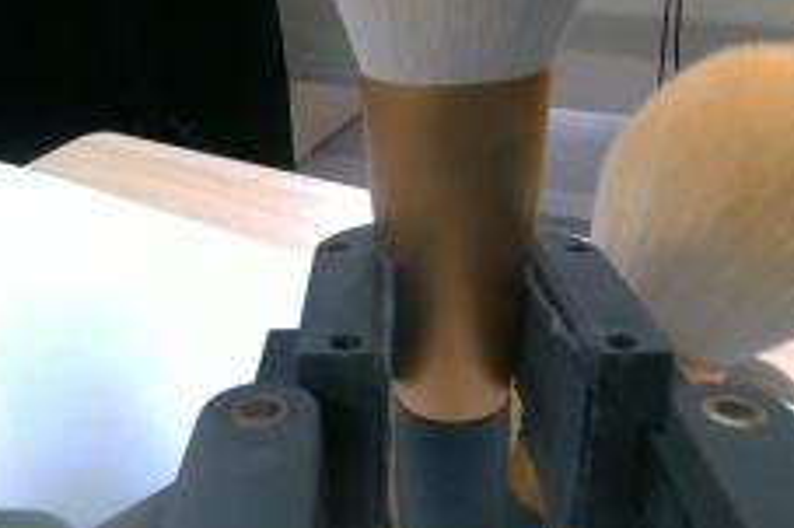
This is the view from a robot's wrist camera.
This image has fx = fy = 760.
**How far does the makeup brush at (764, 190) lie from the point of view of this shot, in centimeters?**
Roughly 11.0 cm.

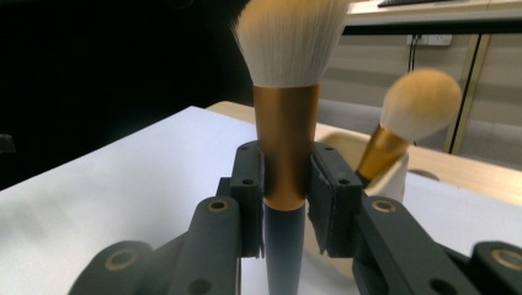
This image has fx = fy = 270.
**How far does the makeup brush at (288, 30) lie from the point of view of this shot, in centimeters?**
Roughly 6.7 cm.

